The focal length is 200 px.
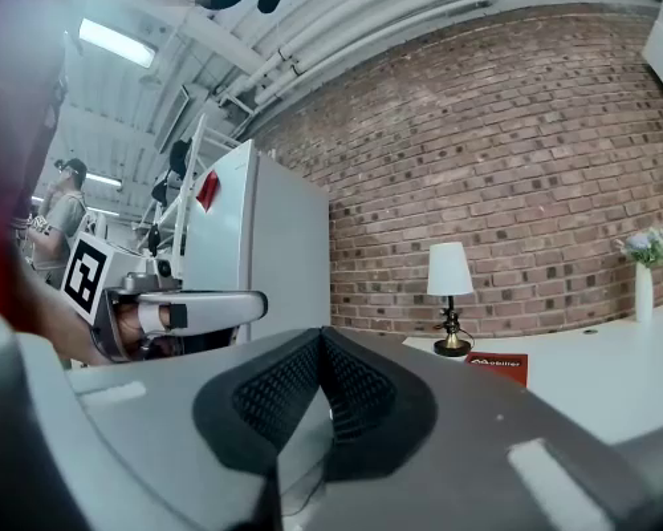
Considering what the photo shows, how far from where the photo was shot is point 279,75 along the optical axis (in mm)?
1132

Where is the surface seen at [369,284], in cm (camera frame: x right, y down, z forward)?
(19.0, 9.8, 100.8)

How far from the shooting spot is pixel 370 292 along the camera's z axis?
1002 millimetres

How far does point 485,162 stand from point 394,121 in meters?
0.542

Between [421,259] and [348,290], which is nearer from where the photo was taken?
[421,259]

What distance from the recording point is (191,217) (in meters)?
0.843

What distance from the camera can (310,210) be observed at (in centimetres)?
93.4

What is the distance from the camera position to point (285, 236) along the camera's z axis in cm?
78.0

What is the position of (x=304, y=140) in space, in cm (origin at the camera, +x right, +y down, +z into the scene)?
(-20.2, -93.8, 131.3)

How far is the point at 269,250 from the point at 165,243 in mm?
1662

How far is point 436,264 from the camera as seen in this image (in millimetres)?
650

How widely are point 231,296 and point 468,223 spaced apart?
91.0 cm

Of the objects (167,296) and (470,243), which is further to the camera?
(470,243)

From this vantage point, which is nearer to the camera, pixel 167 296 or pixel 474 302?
pixel 167 296

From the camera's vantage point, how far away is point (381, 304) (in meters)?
0.969

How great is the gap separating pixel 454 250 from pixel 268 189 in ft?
2.303

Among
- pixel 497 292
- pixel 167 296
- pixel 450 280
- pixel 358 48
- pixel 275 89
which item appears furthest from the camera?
pixel 275 89

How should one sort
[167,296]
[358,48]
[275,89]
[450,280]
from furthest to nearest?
1. [275,89]
2. [358,48]
3. [450,280]
4. [167,296]

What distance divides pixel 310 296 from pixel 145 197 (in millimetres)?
5014

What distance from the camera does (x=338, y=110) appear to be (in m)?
1.141

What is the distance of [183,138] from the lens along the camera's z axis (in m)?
1.764

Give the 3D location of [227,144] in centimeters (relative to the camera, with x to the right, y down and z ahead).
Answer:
(-74.3, -84.4, 115.2)

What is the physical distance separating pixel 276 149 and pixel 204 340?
5.737 feet
